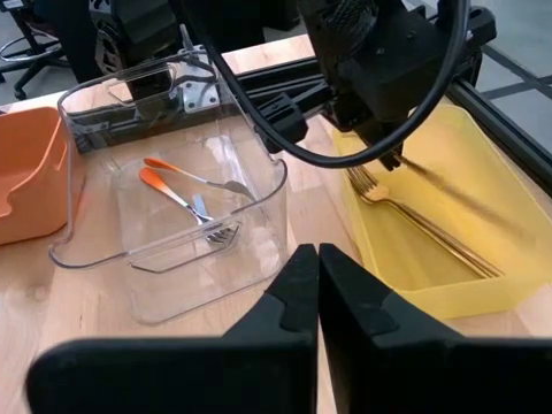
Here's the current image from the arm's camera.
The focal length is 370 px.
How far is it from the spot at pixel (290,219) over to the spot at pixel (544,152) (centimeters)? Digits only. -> 25.3
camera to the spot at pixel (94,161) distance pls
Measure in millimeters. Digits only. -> 475
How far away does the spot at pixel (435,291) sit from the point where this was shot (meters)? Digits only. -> 0.240
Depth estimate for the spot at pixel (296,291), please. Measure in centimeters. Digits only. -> 7.5
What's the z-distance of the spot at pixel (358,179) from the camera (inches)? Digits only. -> 14.7
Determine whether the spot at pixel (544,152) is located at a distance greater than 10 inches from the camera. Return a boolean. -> True
